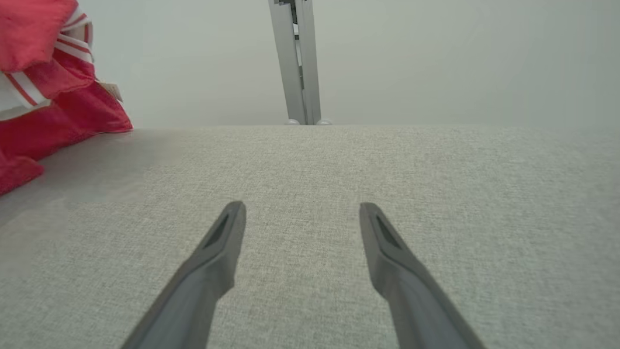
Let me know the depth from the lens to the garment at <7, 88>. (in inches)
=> 7.8 in.
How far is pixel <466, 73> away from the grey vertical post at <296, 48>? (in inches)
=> 12.4 in.
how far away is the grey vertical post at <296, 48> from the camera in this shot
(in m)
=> 0.573 m.
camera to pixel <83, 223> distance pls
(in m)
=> 0.216 m.
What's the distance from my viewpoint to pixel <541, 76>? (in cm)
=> 51.5 cm.
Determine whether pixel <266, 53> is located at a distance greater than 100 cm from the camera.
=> No.
